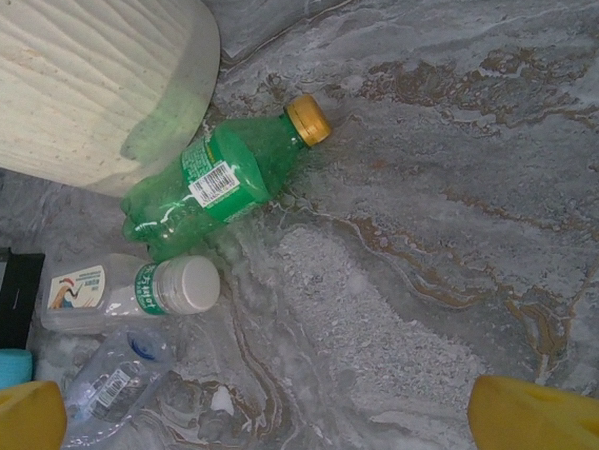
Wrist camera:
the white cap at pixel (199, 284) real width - 0.04 meters
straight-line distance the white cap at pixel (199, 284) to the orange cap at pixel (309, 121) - 0.13 meters
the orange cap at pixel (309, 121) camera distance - 0.25 meters
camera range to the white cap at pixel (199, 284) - 0.28 meters
